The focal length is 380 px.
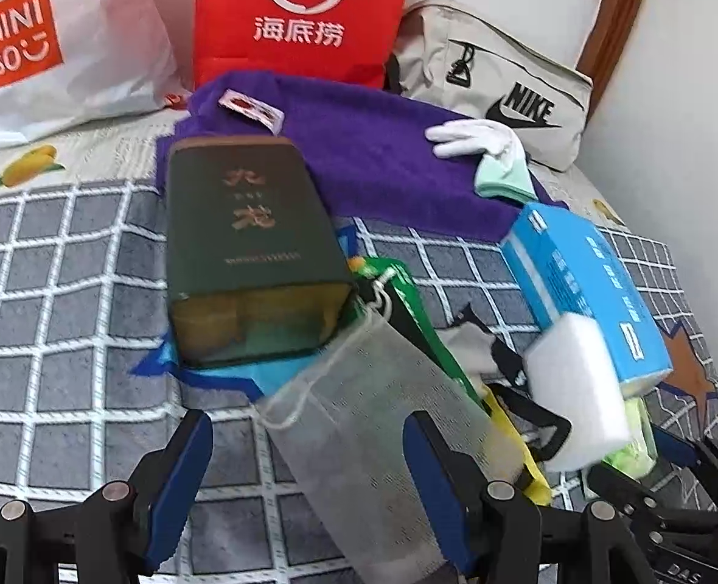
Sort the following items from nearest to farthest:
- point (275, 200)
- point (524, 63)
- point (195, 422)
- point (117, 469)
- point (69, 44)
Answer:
point (195, 422)
point (117, 469)
point (275, 200)
point (69, 44)
point (524, 63)

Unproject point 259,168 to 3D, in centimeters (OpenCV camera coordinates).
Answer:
(-5.1, -6.6, 18.6)

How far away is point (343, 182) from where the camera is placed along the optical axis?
0.25 meters

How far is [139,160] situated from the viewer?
10.51 inches

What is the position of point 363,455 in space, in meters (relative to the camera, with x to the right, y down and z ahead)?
(0.003, 0.067, 0.145)

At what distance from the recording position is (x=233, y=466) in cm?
14.5

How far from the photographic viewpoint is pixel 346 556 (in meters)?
0.13

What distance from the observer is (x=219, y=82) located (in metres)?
0.32

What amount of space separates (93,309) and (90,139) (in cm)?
22.6

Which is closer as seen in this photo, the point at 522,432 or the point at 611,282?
the point at 522,432

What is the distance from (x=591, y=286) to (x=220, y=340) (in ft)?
0.77

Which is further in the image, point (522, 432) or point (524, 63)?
point (524, 63)

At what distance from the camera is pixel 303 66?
369mm

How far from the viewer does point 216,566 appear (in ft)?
0.37

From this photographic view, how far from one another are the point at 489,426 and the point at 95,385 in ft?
0.61

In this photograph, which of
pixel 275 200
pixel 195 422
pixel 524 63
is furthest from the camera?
pixel 524 63

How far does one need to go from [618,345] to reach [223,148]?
10.36 inches

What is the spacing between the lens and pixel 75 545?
1.84 inches

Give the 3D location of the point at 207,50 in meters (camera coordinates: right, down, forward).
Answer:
(-0.155, -0.273, 0.326)

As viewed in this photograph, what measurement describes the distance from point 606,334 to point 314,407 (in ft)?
0.60

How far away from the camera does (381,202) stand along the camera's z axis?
0.27m

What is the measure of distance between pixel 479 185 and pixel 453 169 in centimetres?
4.0

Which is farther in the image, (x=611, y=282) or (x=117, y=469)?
(x=611, y=282)
